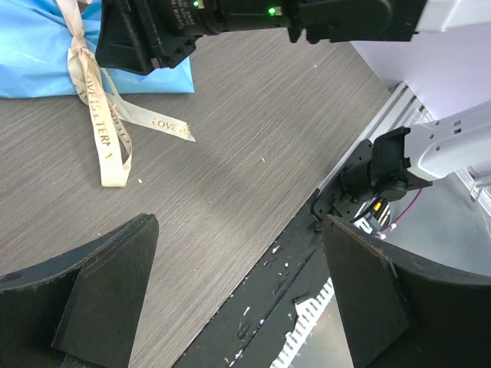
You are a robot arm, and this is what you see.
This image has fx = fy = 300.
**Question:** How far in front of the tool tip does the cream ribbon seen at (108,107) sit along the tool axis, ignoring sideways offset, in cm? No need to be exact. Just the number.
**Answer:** 21

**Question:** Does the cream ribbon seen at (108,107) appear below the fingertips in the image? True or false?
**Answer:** False.

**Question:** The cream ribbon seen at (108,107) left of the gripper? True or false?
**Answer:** True.

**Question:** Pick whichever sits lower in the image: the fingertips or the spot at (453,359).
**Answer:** The spot at (453,359).

